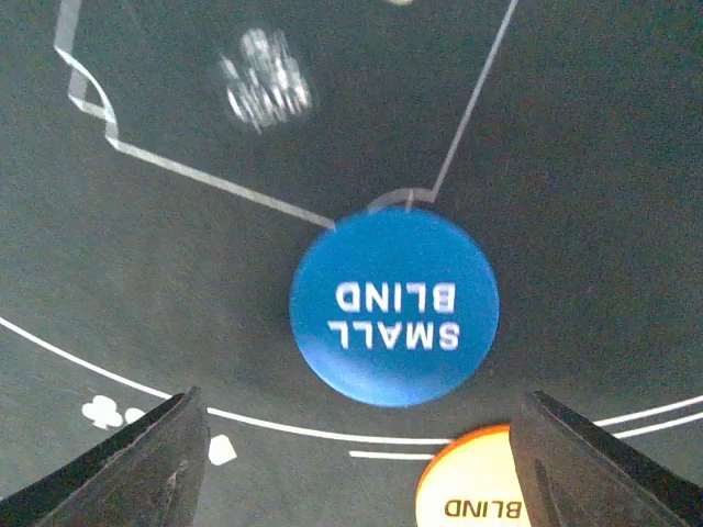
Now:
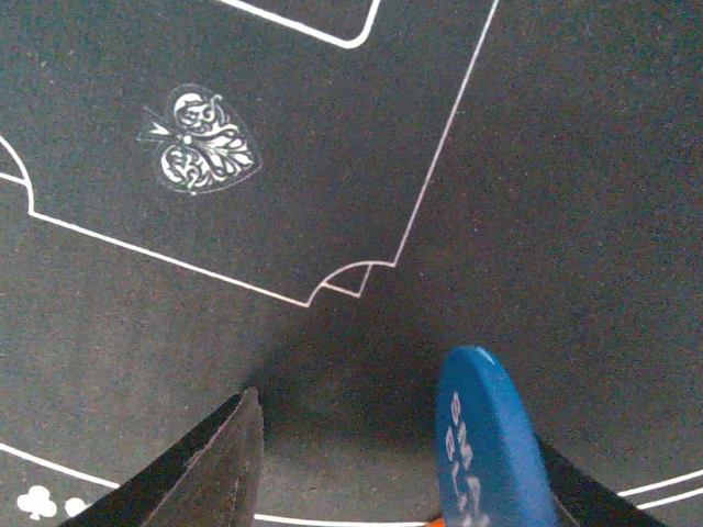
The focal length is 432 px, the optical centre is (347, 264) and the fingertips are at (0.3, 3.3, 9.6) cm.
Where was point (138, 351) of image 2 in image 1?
[199, 271]
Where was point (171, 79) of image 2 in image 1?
[240, 16]
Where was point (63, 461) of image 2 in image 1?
[127, 375]
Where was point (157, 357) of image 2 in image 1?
[216, 278]
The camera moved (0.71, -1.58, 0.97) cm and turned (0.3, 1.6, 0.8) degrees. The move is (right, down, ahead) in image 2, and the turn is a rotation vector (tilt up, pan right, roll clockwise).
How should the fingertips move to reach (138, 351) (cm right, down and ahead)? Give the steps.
Match in image 1: (199, 271)
Lens distortion: small
With the camera's turn undone = (199, 271) rotated by (-0.3, -1.6, -0.8) degrees = (185, 276)
Shift in y = 276 - 351 = -75 px
Pixels from centre = 276 - 264 = 12 px
Depth = (focal length * move down - pixels from centre * move ahead) / shift = (432 * (-1.58) - 12 * 0.97) / (-75) = (-682.56 - 11.64) / (-75) = -694.2 / (-75) = 9.3 cm
Right of the camera = (x - centre x) * depth / focal length = (138 - 347) * 9.3 / 432 = -4.5 cm
Down from the camera = (y - centre y) * depth / focal length = (351 - 264) * 9.3 / 432 = 1.9 cm
From the fingertips = (right, down, depth) - fingertips = (-4.5, 1.9, 9.3) - (0.3, 3.3, 9.6) = (-4.8, -1.4, -0.3) cm
Would closing now pinch that exact spot? maybe
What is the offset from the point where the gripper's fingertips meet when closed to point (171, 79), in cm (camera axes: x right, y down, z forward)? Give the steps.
Match in image 1: (240, 16)
Lens distortion: small
With the camera's turn undone = (240, 16) rotated by (-0.3, -1.6, -0.8) degrees = (224, 19)
Shift in y = 19 - 79 = -60 px
Pixels from centre = 19 - 264 = -245 px
Depth = (focal length * move down - pixels from centre * move ahead) / shift = (432 * (-1.58) - (-245) * 0.97) / (-60) = (-682.56 - (-237.65)) / (-60) = -444.91 / (-60) = 7.4 cm
Right of the camera = (x - centre x) * depth / focal length = (171 - 347) * 7.4 / 432 = -3.0 cm
Down from the camera = (y - centre y) * depth / focal length = (79 - 264) * 7.4 / 432 = -3.2 cm
From the fingertips = (right, down, depth) - fingertips = (-3.0, -3.2, 7.4) - (0.3, 3.3, 9.6) = (-3.3, -6.5, -2.2) cm
Would closing now pinch that exact spot? no
